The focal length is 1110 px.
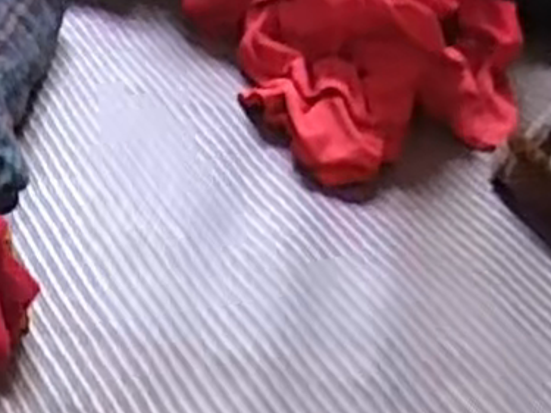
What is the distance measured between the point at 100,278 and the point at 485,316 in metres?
0.248

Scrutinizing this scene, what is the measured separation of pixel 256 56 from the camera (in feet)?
2.906

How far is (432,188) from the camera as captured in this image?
2.716ft

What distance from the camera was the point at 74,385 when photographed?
629mm

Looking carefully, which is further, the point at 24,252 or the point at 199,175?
the point at 199,175

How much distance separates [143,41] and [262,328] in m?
0.316

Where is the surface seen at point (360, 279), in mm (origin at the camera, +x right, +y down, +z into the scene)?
(54, 48, 744)

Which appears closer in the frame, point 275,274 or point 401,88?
point 275,274

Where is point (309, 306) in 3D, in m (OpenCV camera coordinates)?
(0.021, 0.064, 0.717)

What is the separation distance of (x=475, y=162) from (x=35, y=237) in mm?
333

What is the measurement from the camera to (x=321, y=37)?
88.2cm

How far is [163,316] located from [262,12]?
0.999ft

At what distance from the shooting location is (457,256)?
0.778 metres

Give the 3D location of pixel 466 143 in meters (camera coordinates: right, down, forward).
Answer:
(0.139, -0.046, 0.854)

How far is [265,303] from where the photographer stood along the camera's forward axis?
71.3cm

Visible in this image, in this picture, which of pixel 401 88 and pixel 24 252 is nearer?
pixel 24 252

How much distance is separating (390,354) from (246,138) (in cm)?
21.6

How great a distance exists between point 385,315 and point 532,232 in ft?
0.465

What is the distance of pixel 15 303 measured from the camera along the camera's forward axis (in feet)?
2.045

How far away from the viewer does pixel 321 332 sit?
2.304 ft

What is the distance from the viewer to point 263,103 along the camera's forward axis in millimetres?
844
